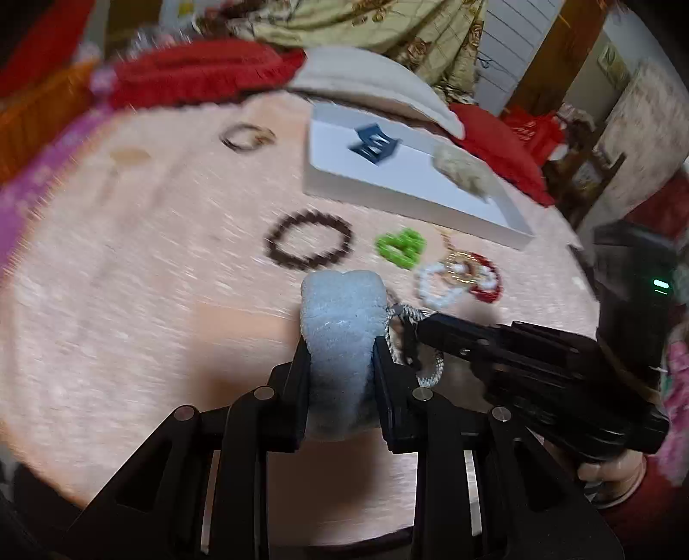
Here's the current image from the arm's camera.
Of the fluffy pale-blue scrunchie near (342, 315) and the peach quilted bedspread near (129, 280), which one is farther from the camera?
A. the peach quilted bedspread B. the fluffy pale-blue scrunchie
A
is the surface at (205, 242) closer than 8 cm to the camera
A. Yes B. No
B
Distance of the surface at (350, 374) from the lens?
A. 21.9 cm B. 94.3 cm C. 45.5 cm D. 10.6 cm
D
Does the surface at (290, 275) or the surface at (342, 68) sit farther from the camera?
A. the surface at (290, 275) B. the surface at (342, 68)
B
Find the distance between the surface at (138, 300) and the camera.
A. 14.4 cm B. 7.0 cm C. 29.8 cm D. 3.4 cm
A
